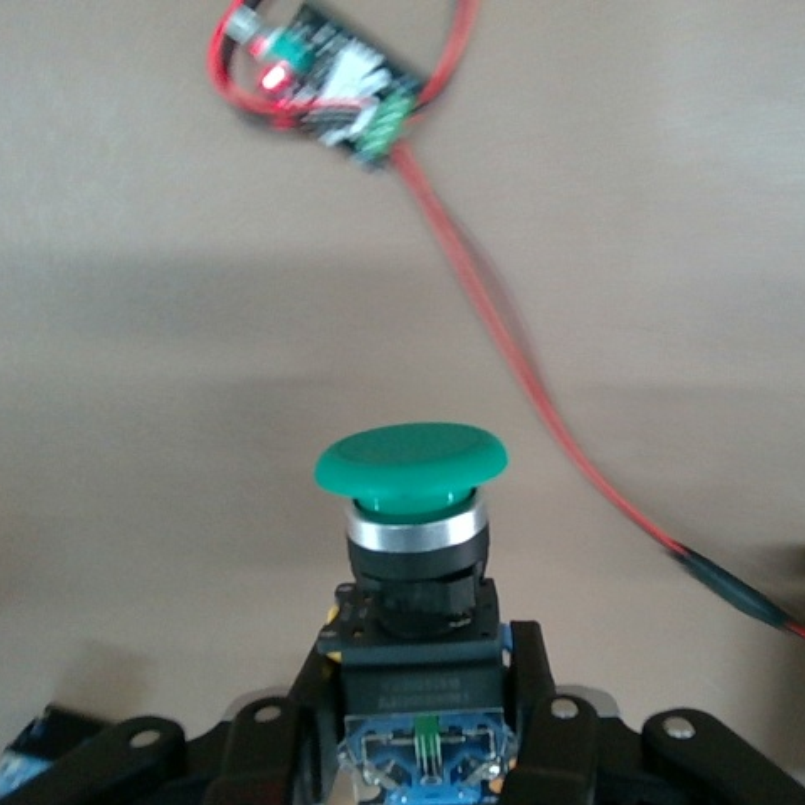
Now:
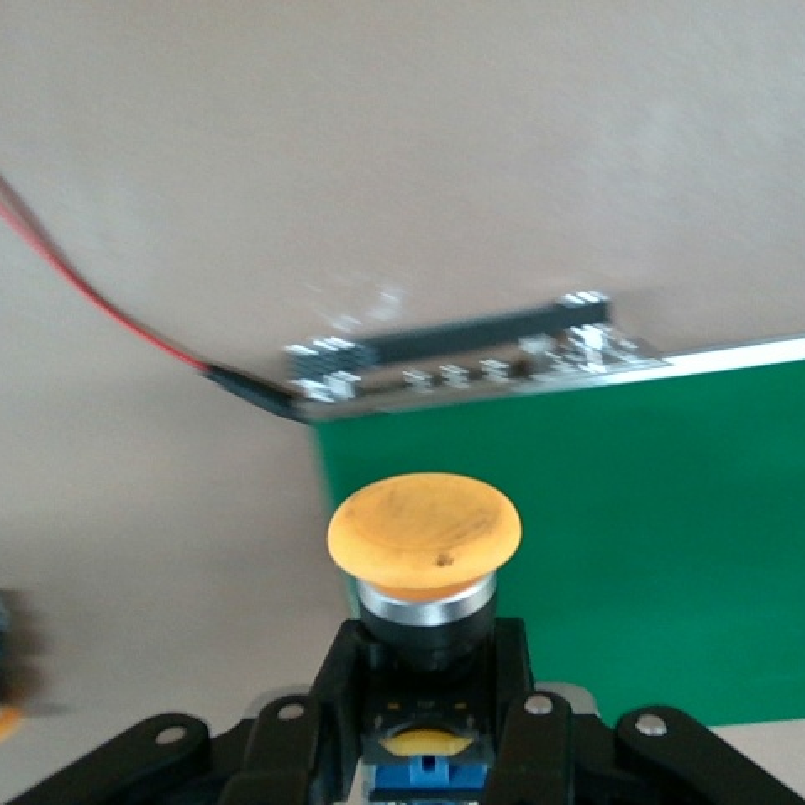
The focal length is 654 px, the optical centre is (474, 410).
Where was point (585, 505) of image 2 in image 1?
out of view
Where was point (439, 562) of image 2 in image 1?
moved
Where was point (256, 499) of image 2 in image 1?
[675, 687]
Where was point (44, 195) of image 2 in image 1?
[557, 333]
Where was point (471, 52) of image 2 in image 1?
out of view
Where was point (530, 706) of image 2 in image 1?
on the gripper
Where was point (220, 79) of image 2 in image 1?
out of view
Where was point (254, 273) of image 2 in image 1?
[769, 460]
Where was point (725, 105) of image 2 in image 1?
out of view
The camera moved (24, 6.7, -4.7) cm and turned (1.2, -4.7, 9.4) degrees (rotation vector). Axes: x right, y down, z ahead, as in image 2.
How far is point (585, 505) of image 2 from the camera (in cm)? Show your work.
Same point in image 1: out of view, so can't triangulate
Depth by eye ≈ 23.9 cm
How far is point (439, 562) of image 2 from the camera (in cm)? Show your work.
Same point in image 1: it moved, so can't triangulate
Depth by eye ≈ 12.3 cm
